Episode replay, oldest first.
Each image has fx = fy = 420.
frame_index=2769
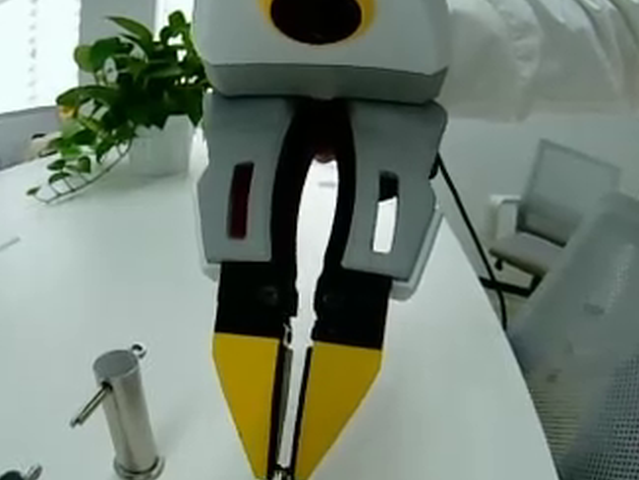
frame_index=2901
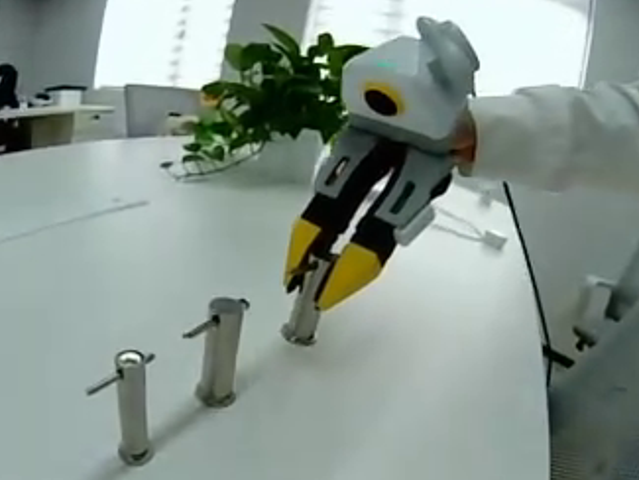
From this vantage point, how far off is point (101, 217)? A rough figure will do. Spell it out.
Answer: nineteen inches
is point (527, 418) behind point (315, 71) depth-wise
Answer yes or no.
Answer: no
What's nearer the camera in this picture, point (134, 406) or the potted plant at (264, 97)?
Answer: point (134, 406)
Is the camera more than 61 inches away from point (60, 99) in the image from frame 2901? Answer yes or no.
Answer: yes
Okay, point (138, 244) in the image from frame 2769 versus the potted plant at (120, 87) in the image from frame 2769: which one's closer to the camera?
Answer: point (138, 244) in the image from frame 2769
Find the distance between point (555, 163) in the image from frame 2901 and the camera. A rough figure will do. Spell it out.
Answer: twelve inches
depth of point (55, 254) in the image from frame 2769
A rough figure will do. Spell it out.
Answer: sixteen inches
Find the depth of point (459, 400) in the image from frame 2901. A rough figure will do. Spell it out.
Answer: twelve inches
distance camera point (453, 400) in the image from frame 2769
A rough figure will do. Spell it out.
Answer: ten inches
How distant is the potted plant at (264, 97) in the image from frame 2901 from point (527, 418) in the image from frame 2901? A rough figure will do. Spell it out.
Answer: thirty inches
